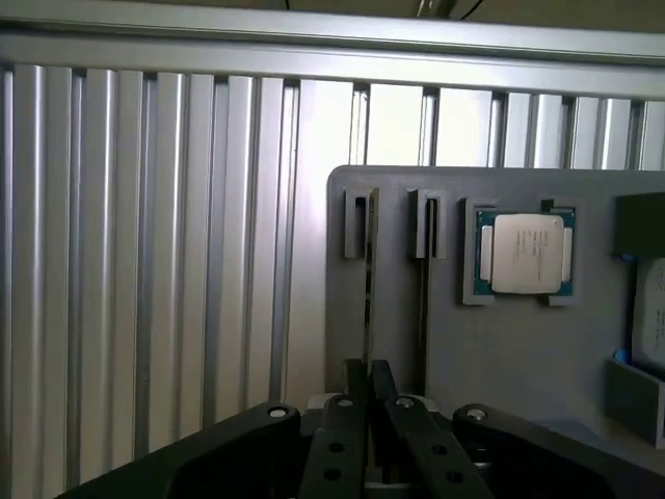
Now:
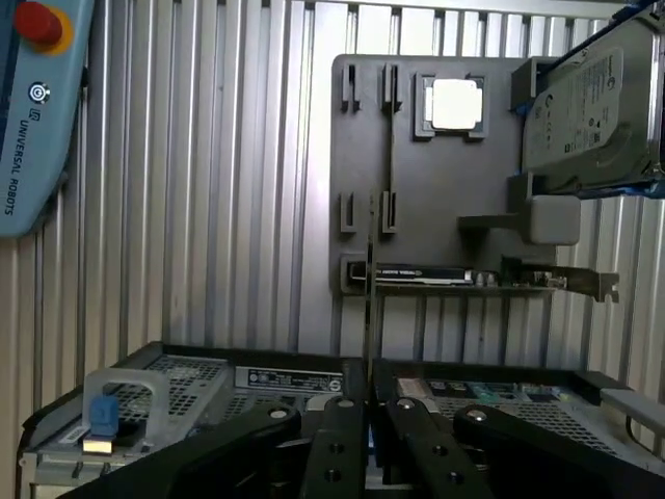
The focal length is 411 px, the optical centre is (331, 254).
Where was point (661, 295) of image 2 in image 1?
out of view
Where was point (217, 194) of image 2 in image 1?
[145, 379]
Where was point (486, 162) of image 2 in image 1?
[572, 337]
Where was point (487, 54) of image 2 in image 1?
[575, 156]
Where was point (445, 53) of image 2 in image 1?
[508, 159]
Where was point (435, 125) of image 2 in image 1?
[496, 288]
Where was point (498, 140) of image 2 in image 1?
[591, 302]
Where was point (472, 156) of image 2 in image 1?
[550, 327]
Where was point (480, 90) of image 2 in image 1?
[569, 231]
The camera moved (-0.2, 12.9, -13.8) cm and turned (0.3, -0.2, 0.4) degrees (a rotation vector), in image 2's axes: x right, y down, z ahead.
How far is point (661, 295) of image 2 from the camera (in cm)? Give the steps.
Same point in image 1: out of view, so can't triangulate
Estimated depth: about 38.7 cm
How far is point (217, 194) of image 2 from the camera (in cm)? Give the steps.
Same point in image 1: (145, 379)
Lens distortion: small
With the camera's turn undone = (145, 379) rotated by (-0.3, 0.2, -0.4) degrees = (147, 382)
Disparity in y = 382 - 194 = 188 px
Pixels from centre = 382 - 254 = 128 px
Depth = (focal length * move down - pixels from centre * move ahead) / disparity = (411 * 12.9 - 128 * (-13.8)) / 188 = (5301.9 - (-1766.4)) / 188 = 7068.3 / 188 = 37.6 cm
